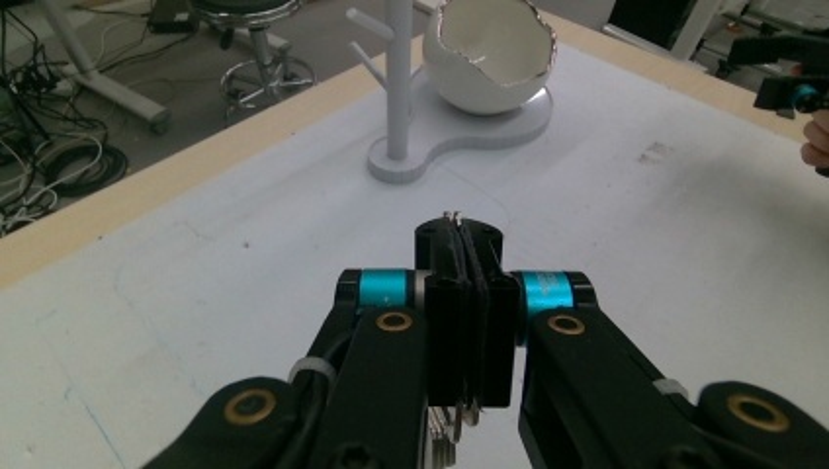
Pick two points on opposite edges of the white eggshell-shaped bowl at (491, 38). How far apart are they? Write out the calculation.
Physical span ≈ 13.3 cm
Edge pixels: (425, 57), (554, 57)
Apparent span = 554 − 425 = 129 px
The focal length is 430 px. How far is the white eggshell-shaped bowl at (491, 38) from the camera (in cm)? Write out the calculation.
Distance = focal length × physical span / apparent span = 430 × 13.3 / 129 = 44.3 cm
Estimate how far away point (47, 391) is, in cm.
27.4
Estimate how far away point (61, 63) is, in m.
1.601
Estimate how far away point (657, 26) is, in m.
1.840
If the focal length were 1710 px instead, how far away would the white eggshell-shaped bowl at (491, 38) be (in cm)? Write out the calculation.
Distance = focal length × physical span / apparent span = 1710 × 13.3 / 129 = 176.3 cm
